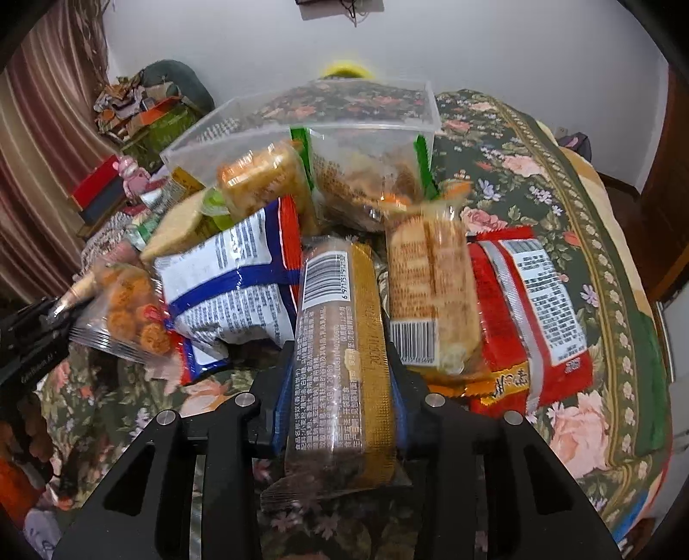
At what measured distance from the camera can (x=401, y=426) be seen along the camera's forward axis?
0.072 meters

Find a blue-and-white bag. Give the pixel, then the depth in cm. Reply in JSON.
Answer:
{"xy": [233, 284], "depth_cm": 12.2}

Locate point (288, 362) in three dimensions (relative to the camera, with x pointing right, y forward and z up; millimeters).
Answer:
(-19, 102, -30)

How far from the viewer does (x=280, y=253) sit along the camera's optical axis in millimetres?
129

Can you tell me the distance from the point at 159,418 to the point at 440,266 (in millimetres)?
121

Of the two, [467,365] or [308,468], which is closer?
[308,468]

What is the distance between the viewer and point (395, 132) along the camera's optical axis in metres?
0.154

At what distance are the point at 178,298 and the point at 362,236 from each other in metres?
0.126

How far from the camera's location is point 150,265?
17.9cm

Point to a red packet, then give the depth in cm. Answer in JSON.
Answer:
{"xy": [530, 302], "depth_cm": 11.6}

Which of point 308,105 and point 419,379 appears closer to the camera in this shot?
point 419,379

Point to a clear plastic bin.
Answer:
(327, 112)

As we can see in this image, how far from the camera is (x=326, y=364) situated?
9.9 centimetres

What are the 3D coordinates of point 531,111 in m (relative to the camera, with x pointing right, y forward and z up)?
(1.090, 0.941, 0.975)

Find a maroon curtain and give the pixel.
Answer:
(48, 142)

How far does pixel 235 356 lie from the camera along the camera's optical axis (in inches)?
5.82

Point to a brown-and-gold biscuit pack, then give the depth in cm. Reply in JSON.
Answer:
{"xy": [340, 358], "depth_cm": 10.0}

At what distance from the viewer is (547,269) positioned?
124mm

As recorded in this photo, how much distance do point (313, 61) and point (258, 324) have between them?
1.541 meters

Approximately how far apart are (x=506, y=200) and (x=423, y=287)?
0.542 feet

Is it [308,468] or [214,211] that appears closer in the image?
[308,468]

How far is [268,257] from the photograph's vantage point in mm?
127
